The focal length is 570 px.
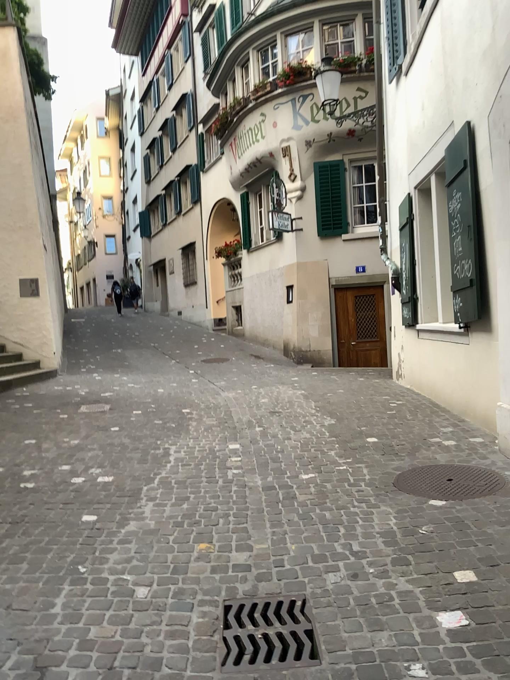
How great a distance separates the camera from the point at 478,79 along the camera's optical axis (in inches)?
170

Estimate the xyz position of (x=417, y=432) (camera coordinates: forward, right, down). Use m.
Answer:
(4.92, 1.42, 0.87)

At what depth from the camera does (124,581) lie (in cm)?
261

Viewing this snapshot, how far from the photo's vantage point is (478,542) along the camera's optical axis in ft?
9.28

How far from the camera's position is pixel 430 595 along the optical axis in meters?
2.41

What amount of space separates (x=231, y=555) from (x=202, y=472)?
4.30 ft

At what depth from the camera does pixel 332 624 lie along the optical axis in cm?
225

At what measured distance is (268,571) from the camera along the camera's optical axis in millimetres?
2717

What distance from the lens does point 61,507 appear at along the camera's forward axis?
3.54 m

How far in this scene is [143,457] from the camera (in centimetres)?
459

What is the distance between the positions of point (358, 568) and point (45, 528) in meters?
1.77

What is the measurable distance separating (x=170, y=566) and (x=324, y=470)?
1.66 metres

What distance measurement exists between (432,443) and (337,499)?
1382 mm

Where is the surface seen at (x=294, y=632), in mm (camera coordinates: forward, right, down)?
(2229, 161, 1180)

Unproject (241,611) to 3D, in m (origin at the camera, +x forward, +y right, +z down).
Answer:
(2.40, -0.05, 1.18)

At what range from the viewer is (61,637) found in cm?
219
